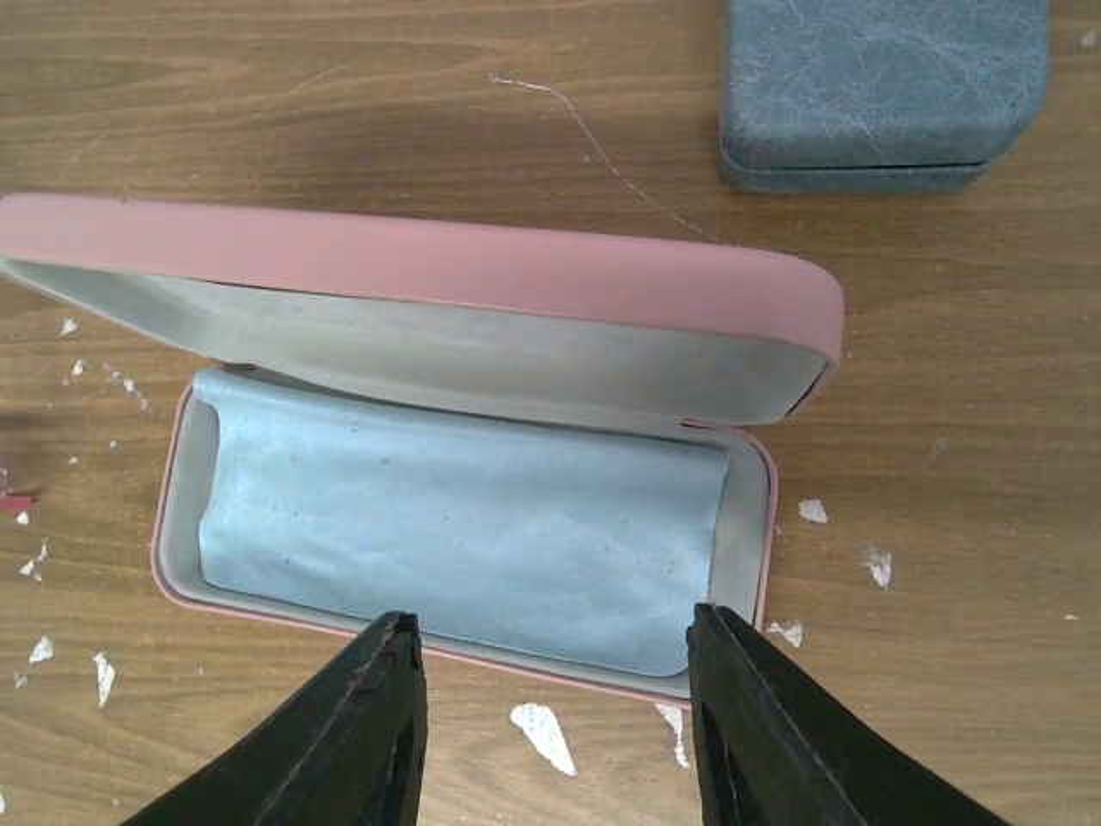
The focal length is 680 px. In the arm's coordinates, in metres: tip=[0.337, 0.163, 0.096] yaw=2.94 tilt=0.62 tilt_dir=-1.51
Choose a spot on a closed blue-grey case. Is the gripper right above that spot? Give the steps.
Closed blue-grey case: pixel (878, 86)
Where the gripper would land: (614, 584)
Offset right in the picture: about 0.063 m
Offset up in the picture: about 0.110 m
Picture right, in the arm's axes = (cos(yaw), sin(yaw)) = (cos(2.94), sin(2.94)) = (-0.980, 0.200)
Picture up, in the arm's axes = (-sin(yaw), cos(yaw)) = (-0.200, -0.980)
Move = offset right * picture right + offset up * picture up = 0.063 * (-0.980, 0.200) + 0.110 * (-0.200, -0.980) = (-0.084, -0.095) m
New position = tip + move = (0.337, 0.163) + (-0.084, -0.095) = (0.253, 0.068) m
Distance to move = sqrt((-0.084)^2 + (-0.095)^2) = 0.127 m
Lined up (within 0.02 m)? 0.127 >= 0.02, so no
